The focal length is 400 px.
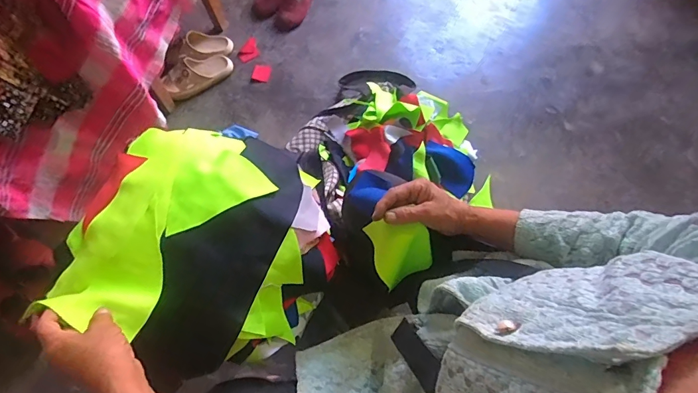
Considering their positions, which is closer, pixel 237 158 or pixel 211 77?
pixel 237 158

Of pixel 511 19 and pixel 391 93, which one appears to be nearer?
pixel 391 93

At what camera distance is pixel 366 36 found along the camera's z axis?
4.368 ft

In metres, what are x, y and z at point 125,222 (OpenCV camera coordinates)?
(-0.286, 0.033, 0.511)

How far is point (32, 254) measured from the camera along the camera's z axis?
0.988 metres

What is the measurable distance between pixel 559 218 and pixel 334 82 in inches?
34.63

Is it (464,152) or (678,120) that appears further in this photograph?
(678,120)

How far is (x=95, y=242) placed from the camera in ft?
1.651

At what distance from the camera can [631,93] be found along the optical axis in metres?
1.219

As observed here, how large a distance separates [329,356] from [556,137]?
0.932 meters

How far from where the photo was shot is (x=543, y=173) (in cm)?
108.7

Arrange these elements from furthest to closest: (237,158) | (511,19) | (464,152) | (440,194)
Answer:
1. (511,19)
2. (464,152)
3. (237,158)
4. (440,194)

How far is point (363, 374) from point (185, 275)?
0.851 feet

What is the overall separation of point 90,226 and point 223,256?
0.177m

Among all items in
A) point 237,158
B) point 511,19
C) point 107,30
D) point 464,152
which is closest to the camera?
point 237,158

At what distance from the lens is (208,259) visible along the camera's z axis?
50.0 cm

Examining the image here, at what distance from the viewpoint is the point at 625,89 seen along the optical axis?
1.224 metres

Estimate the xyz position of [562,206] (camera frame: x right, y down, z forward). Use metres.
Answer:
(0.552, 0.026, 1.041)

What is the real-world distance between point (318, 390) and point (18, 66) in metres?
0.728

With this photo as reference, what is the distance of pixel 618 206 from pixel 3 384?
1509 mm

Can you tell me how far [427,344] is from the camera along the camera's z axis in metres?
0.447

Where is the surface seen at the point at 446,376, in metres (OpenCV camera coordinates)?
(0.084, 0.156, 0.349)

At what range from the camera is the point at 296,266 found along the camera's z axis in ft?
1.755
